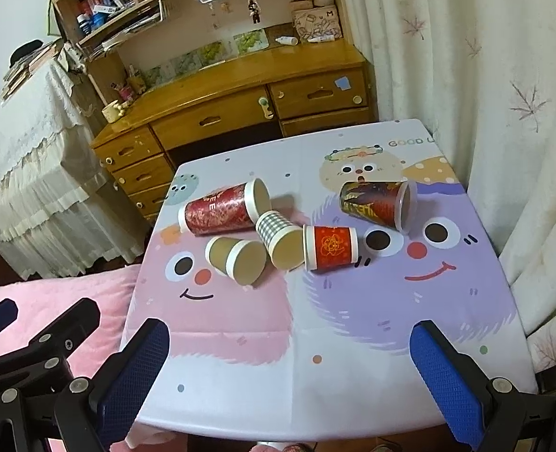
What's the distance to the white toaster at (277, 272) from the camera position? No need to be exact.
not in the image

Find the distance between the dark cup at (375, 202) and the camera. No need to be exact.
20 in

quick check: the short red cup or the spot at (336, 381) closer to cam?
the spot at (336, 381)

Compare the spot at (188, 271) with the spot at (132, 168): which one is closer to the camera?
the spot at (188, 271)

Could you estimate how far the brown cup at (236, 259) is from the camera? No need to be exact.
19 in

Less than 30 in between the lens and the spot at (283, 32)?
nope

